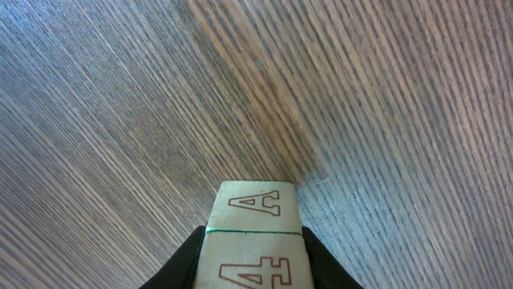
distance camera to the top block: 92mm
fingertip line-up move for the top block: Right by 1mm, up by 13mm
